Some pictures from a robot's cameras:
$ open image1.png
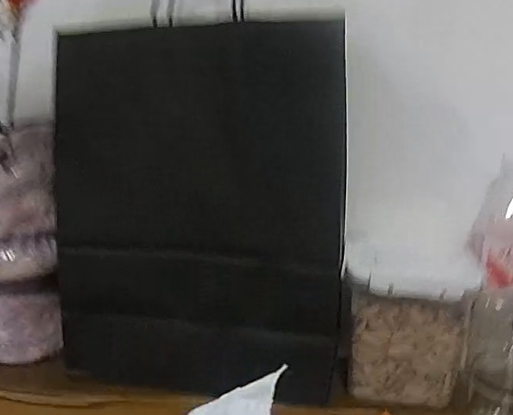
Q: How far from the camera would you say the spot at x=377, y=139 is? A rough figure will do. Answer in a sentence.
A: It's about 560 mm away.
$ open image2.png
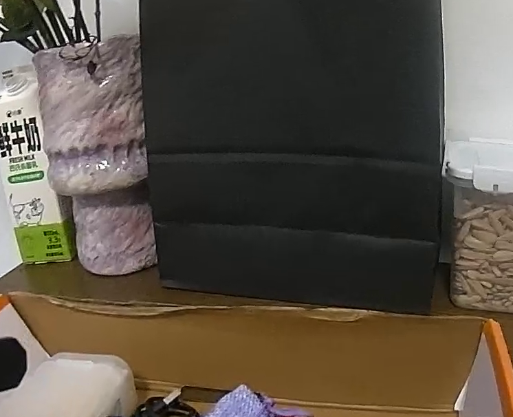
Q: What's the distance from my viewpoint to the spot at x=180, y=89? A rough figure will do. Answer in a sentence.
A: Its depth is about 430 mm.
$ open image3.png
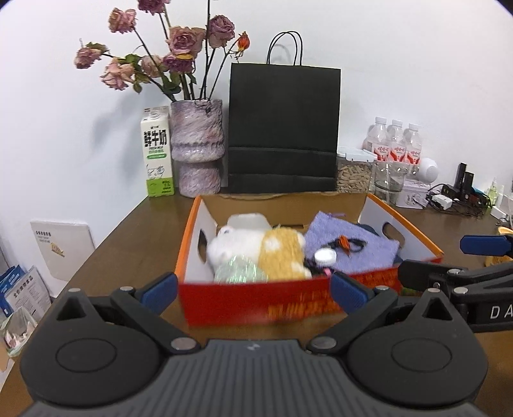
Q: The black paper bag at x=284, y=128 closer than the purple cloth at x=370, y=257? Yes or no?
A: no
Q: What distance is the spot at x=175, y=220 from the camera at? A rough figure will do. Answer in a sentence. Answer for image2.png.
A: I'd say 467 mm.
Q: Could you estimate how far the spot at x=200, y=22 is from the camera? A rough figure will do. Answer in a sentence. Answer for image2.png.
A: That's 406 mm.
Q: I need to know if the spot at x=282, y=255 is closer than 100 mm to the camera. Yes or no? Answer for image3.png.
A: no
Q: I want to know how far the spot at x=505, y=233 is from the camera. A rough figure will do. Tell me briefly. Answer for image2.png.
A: 364 mm.
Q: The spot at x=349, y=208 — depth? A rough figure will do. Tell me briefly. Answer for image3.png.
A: Roughly 454 mm from the viewpoint.
